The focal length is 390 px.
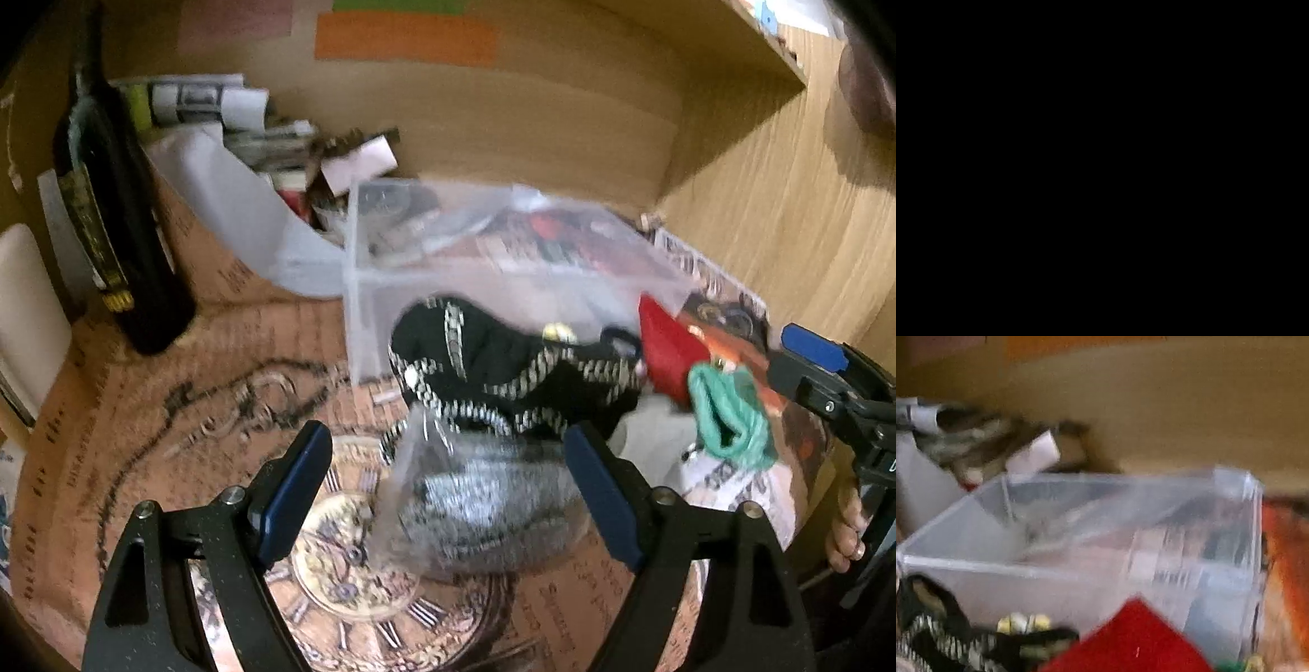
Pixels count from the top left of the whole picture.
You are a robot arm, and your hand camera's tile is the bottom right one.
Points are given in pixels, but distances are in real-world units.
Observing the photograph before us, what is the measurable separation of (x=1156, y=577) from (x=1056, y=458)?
0.183 meters

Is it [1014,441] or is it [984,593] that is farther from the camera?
[1014,441]

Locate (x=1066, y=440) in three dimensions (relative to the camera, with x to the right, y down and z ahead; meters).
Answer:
(-0.043, -0.075, 0.462)

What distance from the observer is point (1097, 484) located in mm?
370

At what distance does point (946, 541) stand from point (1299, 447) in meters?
0.371

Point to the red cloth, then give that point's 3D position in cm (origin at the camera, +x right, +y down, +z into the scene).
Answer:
[1133,663], at (1.4, 7.5, 17.5)

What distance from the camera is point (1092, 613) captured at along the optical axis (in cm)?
22.3

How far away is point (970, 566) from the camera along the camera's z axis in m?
0.242

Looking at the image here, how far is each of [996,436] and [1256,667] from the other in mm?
376

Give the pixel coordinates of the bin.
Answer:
(1088, 548)

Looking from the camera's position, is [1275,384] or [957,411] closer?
[1275,384]

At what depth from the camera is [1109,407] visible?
1.533 feet

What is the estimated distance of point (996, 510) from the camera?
0.388 m

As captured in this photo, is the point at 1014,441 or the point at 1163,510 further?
the point at 1014,441

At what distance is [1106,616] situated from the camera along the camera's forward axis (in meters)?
0.220

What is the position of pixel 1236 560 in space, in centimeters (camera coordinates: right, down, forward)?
(12.2, 4.9, 34.2)

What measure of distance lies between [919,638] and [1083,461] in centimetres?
33.1

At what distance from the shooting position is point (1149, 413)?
1.483ft

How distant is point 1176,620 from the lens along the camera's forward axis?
20.3 centimetres
